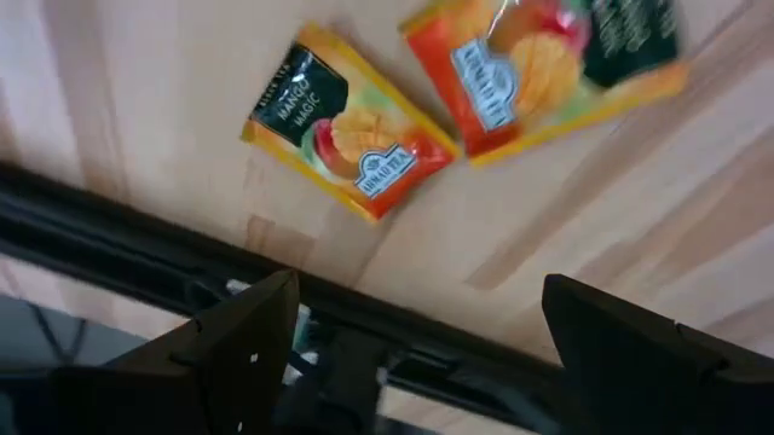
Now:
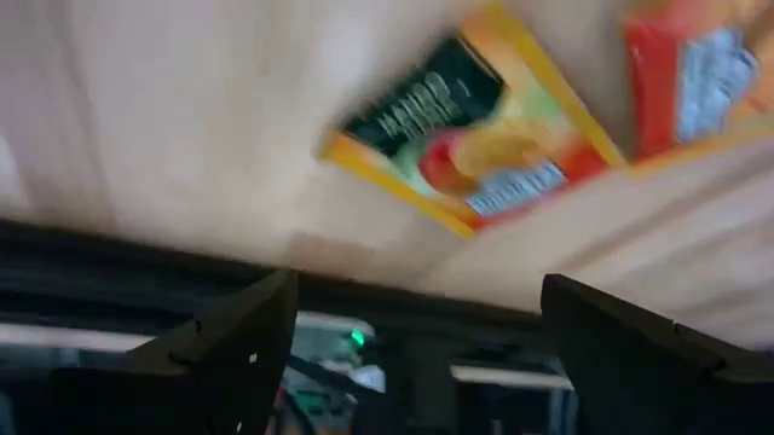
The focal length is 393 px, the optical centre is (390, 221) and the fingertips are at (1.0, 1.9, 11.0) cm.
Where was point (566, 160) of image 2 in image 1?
[413, 146]
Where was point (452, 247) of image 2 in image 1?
[373, 241]
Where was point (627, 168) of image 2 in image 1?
[466, 158]
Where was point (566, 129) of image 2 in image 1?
[404, 120]
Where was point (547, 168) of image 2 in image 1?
[402, 154]
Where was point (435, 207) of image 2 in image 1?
[340, 191]
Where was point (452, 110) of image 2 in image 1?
[320, 104]
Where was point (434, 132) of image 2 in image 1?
[312, 120]
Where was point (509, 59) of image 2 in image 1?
[342, 64]
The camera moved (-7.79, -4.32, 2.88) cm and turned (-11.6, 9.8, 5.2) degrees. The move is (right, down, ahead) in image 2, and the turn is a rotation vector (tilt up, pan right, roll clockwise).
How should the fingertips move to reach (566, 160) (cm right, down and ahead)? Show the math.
In image 1: (413, 146)
Lens distortion: small
Corrected for the turn = (413, 146) rotated by (11.6, -9.8, -5.2) degrees = (334, 59)
Disparity in x = 334 - 566 = -232 px
Pixels from centre = 334 - 390 = -56 px
Depth = (focal length * move right - pixels from centre * move ahead) / disparity = (393 * (-7.79) - (-56) * 2.88) / (-232) = (-3061.47 - (-161.28)) / (-232) = -2900.19 / (-232) = 12.5 cm
Right of the camera = (x - centre x) * depth / focal length = (566 - 390) * 12.5 / 393 = 5.6 cm
Down from the camera = (y - centre y) * depth / focal length = (160 - 221) * 12.5 / 393 = -1.9 cm
From the fingertips = (right, down, depth) - fingertips = (5.6, -1.9, 12.5) - (1.0, 1.9, 11.0) = (4.6, -3.8, 1.5) cm
Between the fingers? no
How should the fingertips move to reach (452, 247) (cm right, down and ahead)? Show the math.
In image 1: (373, 241)
Lens distortion: small
Corrected for the turn = (373, 241) rotated by (11.6, -9.8, -5.2) degrees = (302, 165)
Disparity in x = 302 - 452 = -150 px
Pixels from centre = 302 - 390 = -88 px
Depth = (focal length * move right - pixels from centre * move ahead) / disparity = (393 * (-7.79) - (-88) * 2.88) / (-150) = (-3061.47 - (-253.44)) / (-150) = -2808.03 / (-150) = 18.7 cm
Right of the camera = (x - centre x) * depth / focal length = (452 - 390) * 18.7 / 393 = 3.0 cm
Down from the camera = (y - centre y) * depth / focal length = (247 - 221) * 18.7 / 393 = 1.2 cm
From the fingertips = (right, down, depth) - fingertips = (3.0, 1.2, 18.7) - (1.0, 1.9, 11.0) = (2.0, -0.7, 7.7) cm
Between the fingers? no
